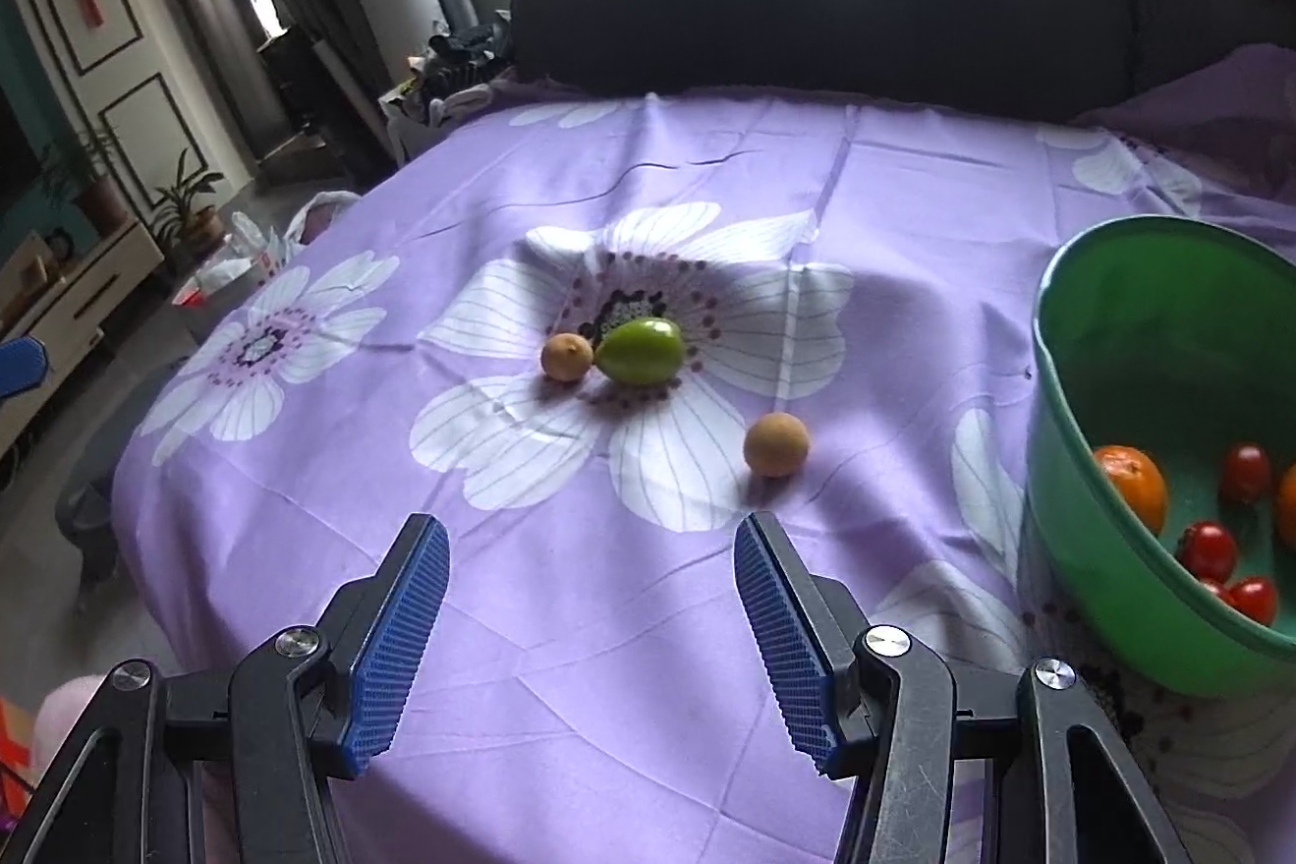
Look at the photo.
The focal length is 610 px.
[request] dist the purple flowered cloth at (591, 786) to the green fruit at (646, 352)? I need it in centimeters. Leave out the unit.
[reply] 19.6
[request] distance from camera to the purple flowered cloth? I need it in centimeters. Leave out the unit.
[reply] 15.0
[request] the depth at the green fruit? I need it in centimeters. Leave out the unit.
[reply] 29.2
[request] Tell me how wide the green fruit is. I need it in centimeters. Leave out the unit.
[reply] 4.4
